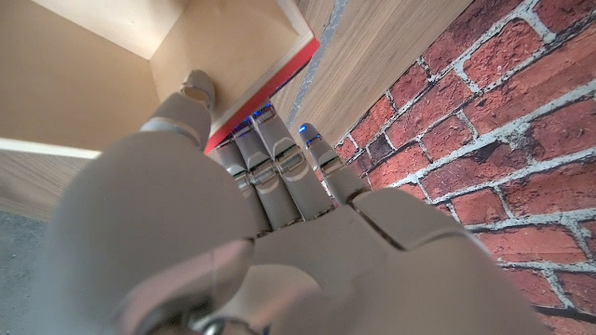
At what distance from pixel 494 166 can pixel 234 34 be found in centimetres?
47.2

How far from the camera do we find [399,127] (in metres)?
0.50

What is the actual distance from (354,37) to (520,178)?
347 mm

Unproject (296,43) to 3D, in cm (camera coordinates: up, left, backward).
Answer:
(5.6, -0.1, -9.9)

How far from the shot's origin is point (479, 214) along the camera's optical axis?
1.360 feet

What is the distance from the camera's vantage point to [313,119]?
1.581 feet

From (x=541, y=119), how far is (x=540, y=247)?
0.19 meters

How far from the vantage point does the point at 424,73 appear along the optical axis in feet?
1.39

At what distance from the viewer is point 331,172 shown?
122 mm

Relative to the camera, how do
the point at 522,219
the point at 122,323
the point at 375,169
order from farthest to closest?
the point at 375,169 > the point at 522,219 > the point at 122,323

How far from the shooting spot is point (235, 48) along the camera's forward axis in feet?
0.38

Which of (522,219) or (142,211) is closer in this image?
(142,211)

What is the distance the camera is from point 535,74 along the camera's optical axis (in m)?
0.30

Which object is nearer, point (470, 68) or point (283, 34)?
point (283, 34)

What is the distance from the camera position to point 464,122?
15.44 inches

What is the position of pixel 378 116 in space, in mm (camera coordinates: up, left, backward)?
(134, -223, -546)

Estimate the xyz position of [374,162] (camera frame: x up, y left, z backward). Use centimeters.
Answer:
(2.6, -23.4, -60.0)

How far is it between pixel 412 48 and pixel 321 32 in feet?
0.73

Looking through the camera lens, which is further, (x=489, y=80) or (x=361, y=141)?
(x=361, y=141)

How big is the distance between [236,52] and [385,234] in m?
0.11

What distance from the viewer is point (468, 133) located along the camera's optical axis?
390 millimetres

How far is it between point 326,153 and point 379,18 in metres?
0.25

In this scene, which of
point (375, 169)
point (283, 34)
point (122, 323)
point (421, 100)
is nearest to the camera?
point (122, 323)
